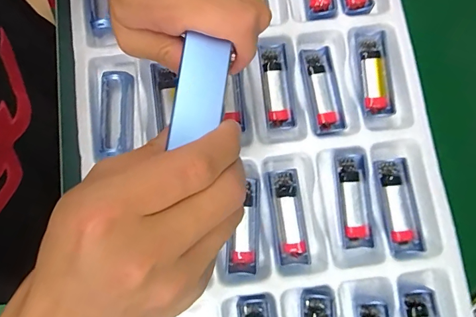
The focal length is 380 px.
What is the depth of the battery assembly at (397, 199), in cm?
33.3
